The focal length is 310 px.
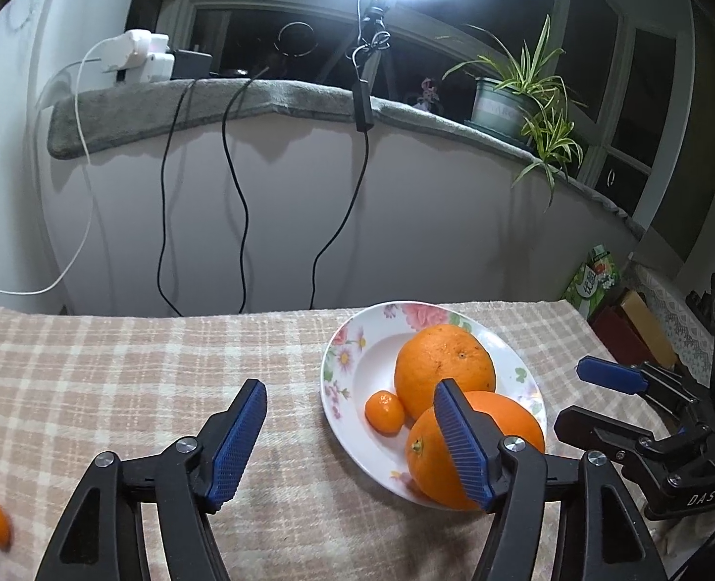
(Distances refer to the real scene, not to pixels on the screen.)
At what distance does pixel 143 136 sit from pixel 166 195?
0.088 metres

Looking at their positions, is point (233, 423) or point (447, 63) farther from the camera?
point (447, 63)

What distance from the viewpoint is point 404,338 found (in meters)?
0.250

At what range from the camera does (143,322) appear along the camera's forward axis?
212mm

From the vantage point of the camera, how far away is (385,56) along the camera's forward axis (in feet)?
1.188

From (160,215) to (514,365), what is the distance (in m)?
0.441

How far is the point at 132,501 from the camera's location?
0.175 feet

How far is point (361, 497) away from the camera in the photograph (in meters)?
0.153

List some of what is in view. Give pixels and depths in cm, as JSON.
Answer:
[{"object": "plate", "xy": [351, 342], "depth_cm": 22.0}, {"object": "small citrus", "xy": [385, 411], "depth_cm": 18.1}]

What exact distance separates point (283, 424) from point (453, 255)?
44.9 cm

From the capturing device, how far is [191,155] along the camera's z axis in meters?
0.305

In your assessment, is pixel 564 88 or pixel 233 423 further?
pixel 564 88

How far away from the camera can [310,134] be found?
34.0 centimetres

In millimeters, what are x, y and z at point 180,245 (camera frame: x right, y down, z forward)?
(-247, -65, 372)

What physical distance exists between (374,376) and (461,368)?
7.0cm

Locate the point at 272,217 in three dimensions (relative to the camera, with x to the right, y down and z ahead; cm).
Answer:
(-11.5, -10.0, 39.5)

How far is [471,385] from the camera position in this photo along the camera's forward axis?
169 millimetres

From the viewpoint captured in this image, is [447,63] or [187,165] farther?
[447,63]
